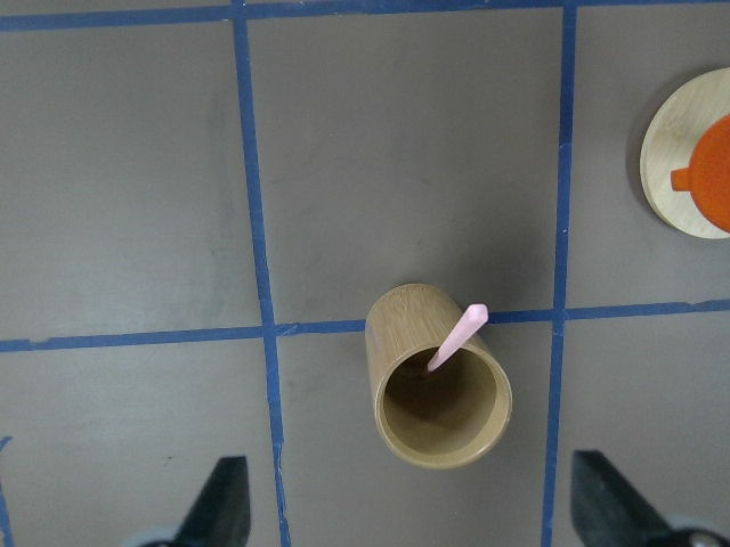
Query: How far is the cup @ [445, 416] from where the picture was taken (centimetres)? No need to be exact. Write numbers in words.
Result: Thirty-seven centimetres
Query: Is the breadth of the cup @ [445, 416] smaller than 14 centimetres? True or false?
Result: True
